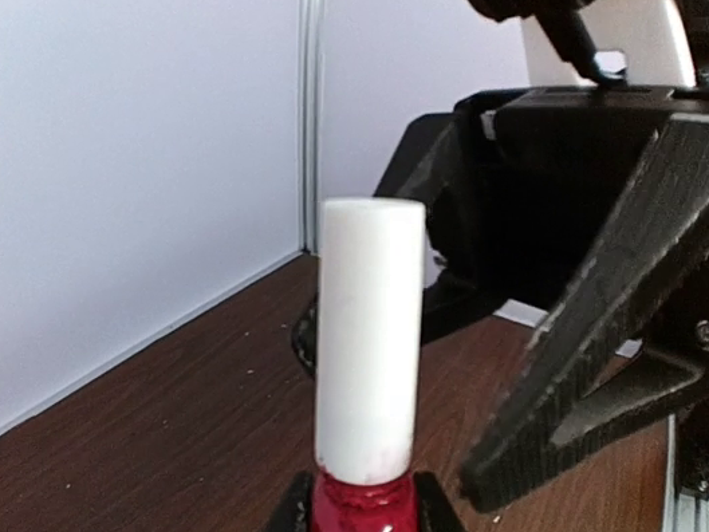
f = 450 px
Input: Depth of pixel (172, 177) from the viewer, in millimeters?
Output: approx. 622 mm
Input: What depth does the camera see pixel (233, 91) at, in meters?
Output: approx. 0.676 m
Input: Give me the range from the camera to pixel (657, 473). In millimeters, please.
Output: approx. 416 mm
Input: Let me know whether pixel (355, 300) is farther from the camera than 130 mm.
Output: nope
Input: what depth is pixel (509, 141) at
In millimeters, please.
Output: approx. 118 mm
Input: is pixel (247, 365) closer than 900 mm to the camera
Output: yep
